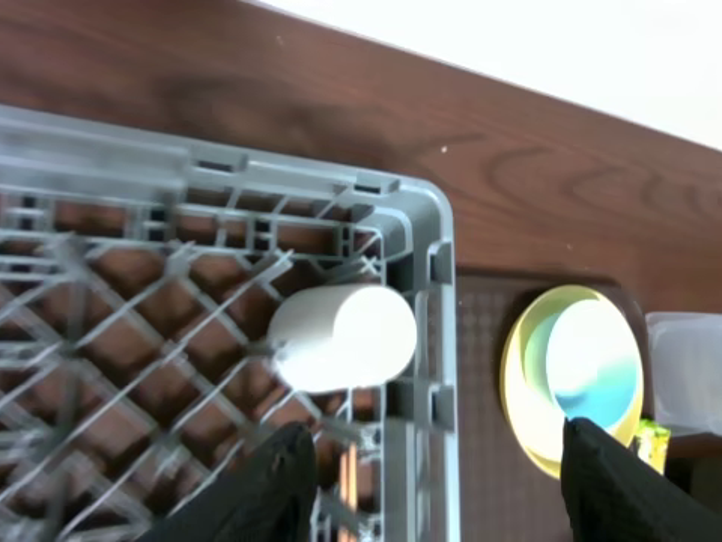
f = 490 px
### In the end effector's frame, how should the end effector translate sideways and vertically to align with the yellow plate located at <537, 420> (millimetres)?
Shift 99mm to the right and 255mm down.

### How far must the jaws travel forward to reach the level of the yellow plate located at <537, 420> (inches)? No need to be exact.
About 11in along the axis.

